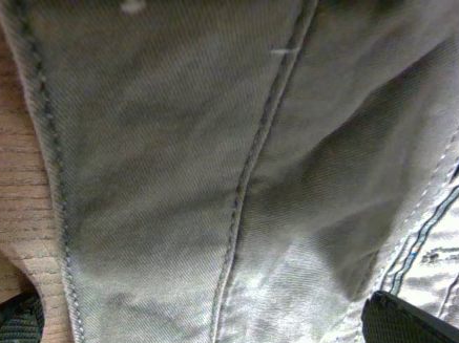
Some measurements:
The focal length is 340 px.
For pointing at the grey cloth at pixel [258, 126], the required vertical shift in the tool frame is up.
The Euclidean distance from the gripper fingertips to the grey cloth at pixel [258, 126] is 0.053 m.
